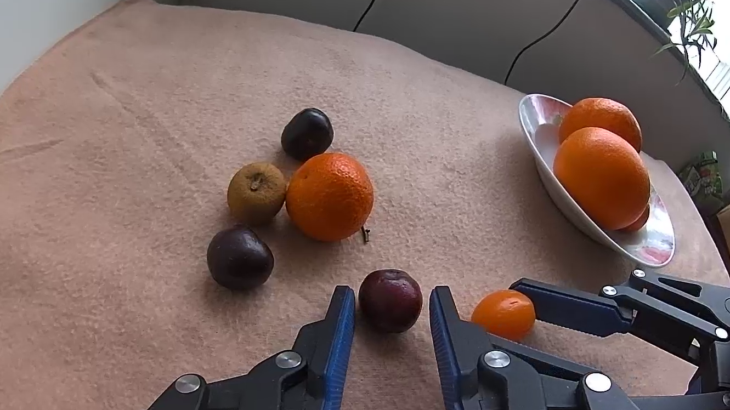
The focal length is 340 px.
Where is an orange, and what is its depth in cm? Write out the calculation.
Location: (330, 194)
Edges: (306, 234), (353, 158)
Size in the image = sqrt((353 - 306)^2 + (234 - 158)^2) = 89 px
True size: about 3.7 cm
Depth = focal length * true size / size in the image = 340 * 3.7 / 89 = 14.1 cm
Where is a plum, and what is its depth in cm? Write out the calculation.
Location: (391, 301)
Edges: (390, 268), (390, 332)
Size in the image = 332 - 268 = 64 px
True size: about 2.4 cm
Depth = focal length * true size / size in the image = 340 * 2.4 / 64 = 12.8 cm
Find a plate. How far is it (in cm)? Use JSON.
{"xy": [650, 246], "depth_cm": 20.8}
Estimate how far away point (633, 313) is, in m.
0.12
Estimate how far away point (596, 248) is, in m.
0.21
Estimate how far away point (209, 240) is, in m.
0.12
